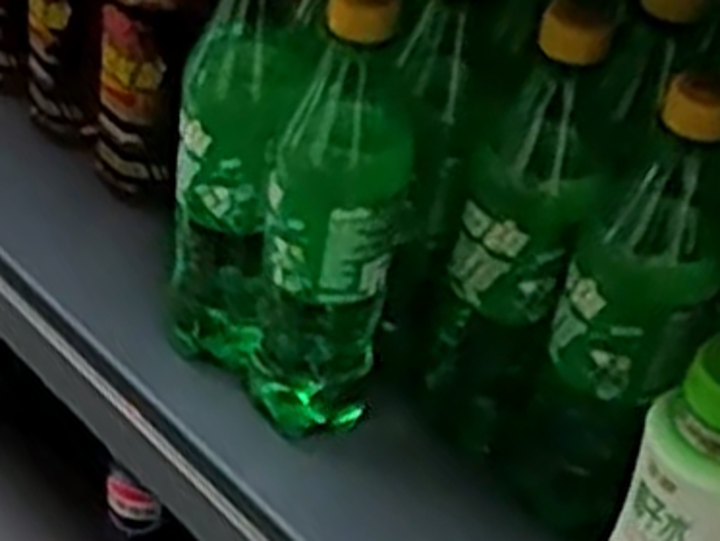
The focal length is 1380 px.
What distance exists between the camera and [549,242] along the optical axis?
614mm

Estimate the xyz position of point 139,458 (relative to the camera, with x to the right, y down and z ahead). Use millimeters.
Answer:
(-154, 132, 958)

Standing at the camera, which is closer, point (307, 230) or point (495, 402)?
point (307, 230)

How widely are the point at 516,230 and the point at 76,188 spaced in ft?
1.153

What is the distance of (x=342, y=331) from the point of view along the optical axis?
0.680 metres

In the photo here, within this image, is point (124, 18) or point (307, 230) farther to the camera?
point (124, 18)

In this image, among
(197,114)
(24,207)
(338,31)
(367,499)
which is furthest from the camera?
(24,207)

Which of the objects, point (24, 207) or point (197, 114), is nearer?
point (197, 114)

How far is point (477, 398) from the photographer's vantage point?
0.709 m

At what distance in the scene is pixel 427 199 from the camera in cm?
65.9

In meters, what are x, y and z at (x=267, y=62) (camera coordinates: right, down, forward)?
(-0.044, -0.097, 0.653)

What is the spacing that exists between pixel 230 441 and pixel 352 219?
18.0 cm

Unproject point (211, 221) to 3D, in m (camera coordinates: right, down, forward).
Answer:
(-0.071, -0.024, 0.663)

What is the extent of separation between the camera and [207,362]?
0.740 meters

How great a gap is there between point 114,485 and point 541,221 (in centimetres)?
49.1

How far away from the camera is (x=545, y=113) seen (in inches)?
23.49

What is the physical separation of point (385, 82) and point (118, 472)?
45.8 cm

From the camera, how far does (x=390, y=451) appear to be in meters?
0.715

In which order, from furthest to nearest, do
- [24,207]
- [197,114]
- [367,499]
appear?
[24,207] → [367,499] → [197,114]

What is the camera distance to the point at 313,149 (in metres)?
0.608

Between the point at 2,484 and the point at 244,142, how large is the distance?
0.603 metres

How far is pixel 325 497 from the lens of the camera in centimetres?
71.4

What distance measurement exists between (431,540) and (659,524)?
0.165m
